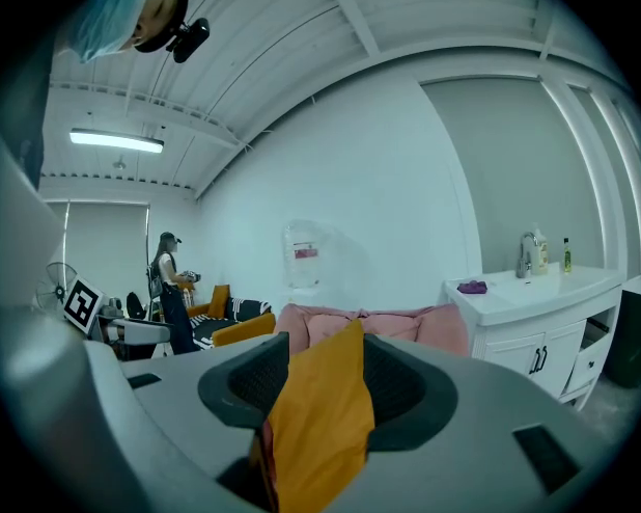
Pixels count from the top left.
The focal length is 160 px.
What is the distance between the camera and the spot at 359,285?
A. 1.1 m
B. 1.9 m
A
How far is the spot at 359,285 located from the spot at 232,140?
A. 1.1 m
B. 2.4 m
B
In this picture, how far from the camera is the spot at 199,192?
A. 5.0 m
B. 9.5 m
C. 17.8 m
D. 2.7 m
D
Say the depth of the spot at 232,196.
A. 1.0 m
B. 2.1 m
B
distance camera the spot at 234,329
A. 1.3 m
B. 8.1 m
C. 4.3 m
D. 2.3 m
A
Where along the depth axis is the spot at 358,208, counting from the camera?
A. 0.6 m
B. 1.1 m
B
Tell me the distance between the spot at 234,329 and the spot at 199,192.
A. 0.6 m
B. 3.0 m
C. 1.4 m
B
